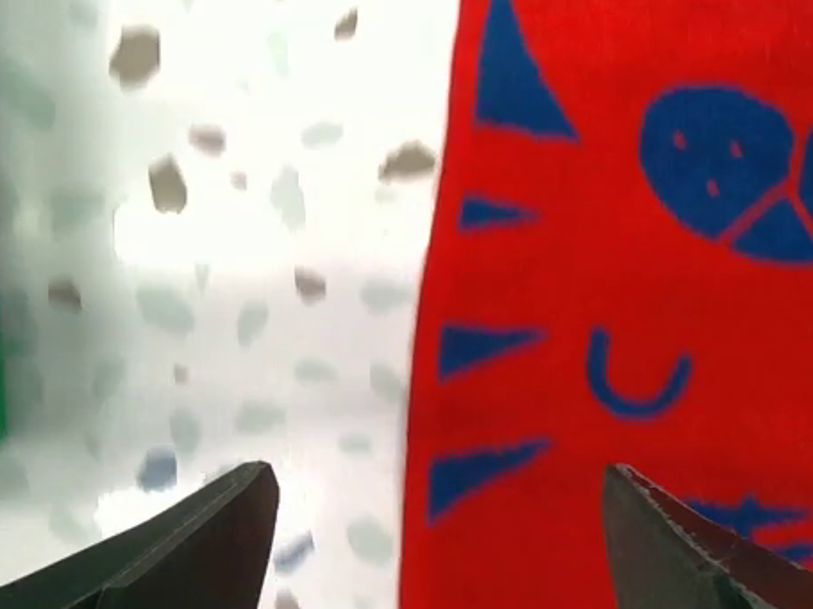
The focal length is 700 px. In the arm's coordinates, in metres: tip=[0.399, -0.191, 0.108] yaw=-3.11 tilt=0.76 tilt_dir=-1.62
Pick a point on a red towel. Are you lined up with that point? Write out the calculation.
Red towel: pixel (731, 263)
Where the gripper would land if it went straight down: (425, 411)
Gap right in the picture ≈ 0.108 m
Gap up in the picture ≈ 0.052 m
Picture right, in the arm's axes = (cos(yaw), sin(yaw)) = (cos(-3.11), sin(-3.11)) = (-1.000, -0.032)
Picture up, in the arm's axes = (-sin(yaw), cos(yaw)) = (0.032, -1.000)
Move = gap right * picture right + gap up * picture up = 0.108 * (-1.000, -0.032) + 0.052 * (0.032, -1.000) = (-0.106, -0.055) m
Goal = tip + move = (0.399, -0.191) + (-0.106, -0.055) = (0.293, -0.246) m
Distance to move = sqrt((-0.106)^2 + (-0.055)^2) = 0.119 m
Lined up (within 0.02 m)? 0.119 >= 0.02, so no
